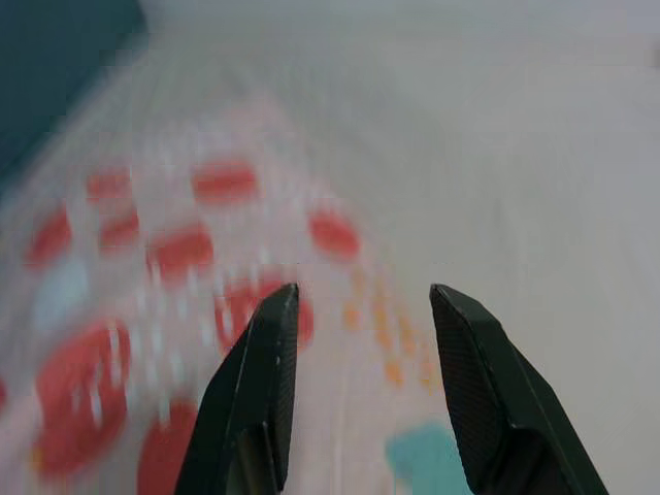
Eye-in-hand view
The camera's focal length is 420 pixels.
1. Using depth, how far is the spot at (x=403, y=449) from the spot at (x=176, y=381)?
around 14.3 centimeters
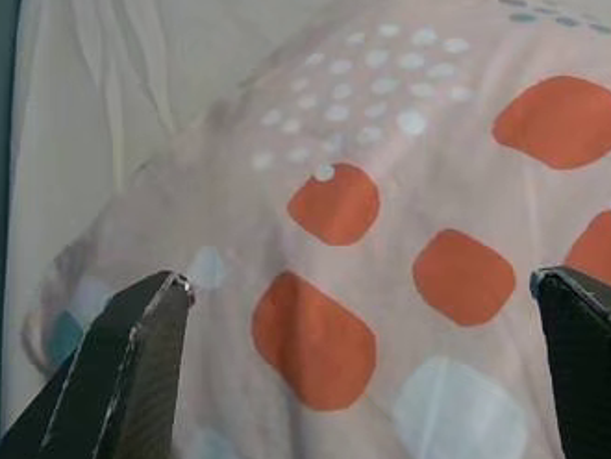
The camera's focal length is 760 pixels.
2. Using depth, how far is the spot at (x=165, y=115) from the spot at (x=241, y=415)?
around 35.5 centimeters
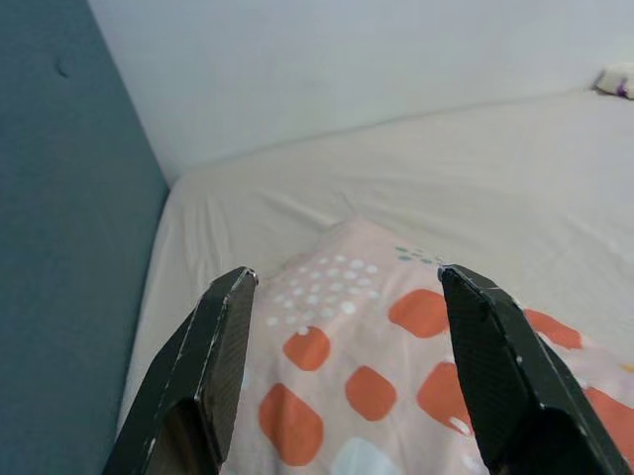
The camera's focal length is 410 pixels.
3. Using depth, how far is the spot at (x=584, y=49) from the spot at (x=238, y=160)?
around 87.0 centimeters
